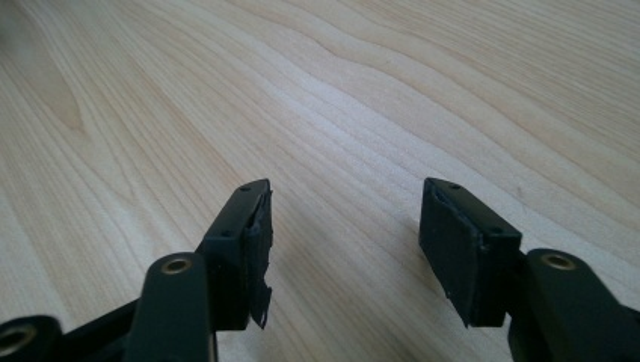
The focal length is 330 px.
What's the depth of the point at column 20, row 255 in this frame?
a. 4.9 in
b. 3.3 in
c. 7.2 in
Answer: a
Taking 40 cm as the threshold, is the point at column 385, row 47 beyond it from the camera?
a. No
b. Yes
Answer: a
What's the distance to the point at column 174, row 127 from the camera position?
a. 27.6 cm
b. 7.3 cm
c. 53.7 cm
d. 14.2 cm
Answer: d
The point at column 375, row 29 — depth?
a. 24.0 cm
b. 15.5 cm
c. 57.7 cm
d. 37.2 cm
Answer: b
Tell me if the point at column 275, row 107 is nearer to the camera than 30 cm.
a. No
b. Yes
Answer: b
